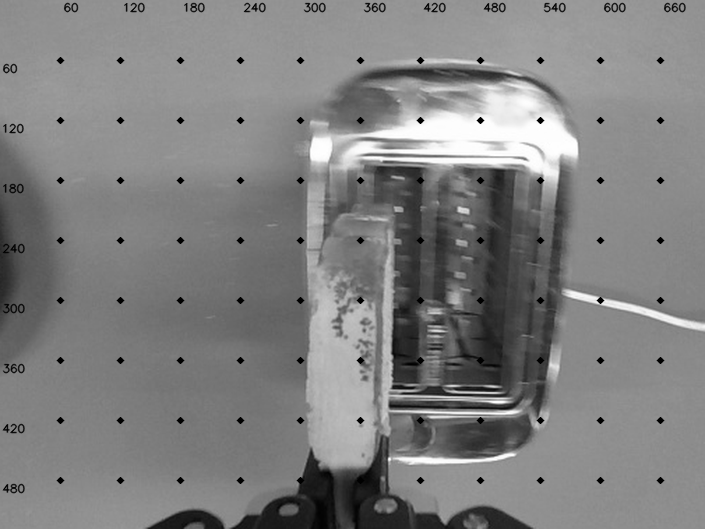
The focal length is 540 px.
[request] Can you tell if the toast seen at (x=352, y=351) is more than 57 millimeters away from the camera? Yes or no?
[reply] Yes.
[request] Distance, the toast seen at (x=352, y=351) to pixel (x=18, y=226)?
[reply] 511 millimeters.
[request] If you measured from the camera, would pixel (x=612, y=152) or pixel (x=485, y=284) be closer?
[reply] Pixel (x=485, y=284).
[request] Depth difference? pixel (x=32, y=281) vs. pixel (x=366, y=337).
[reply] 412 millimeters.
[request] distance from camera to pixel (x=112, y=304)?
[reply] 536 millimeters.
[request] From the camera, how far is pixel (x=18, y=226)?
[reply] 526 millimeters.
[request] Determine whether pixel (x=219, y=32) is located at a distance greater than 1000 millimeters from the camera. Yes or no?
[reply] No.
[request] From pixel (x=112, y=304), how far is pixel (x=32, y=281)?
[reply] 80 millimeters.
